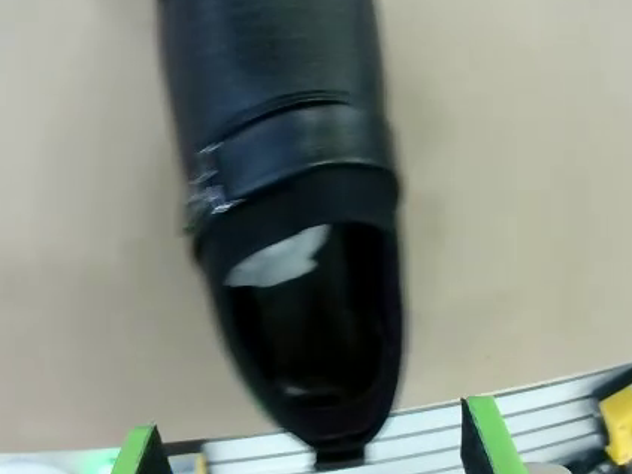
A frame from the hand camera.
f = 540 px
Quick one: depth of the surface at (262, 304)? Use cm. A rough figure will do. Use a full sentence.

The camera sees the surface at (262, 304) at a depth of 22 cm.

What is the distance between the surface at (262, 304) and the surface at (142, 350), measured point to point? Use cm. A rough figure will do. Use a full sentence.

The segment joining the surface at (262, 304) and the surface at (142, 350) has a length of 10 cm.

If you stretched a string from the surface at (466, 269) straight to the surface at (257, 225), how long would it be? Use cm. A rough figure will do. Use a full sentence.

Between the surface at (466, 269) and the surface at (257, 225), the distance is 15 cm.

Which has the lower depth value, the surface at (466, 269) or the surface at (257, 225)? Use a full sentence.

When the surface at (466, 269) and the surface at (257, 225) are compared by distance to the camera, the closer is the surface at (257, 225).

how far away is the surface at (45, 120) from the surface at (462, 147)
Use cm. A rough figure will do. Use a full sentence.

The distance from the surface at (462, 147) to the surface at (45, 120) is 20 cm.

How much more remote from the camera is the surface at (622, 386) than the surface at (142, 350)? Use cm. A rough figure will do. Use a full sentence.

The surface at (622, 386) sits deeper in the scene than the surface at (142, 350), by 24 cm.

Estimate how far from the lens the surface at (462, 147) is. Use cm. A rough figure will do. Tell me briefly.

The depth at the surface at (462, 147) is 26 cm.

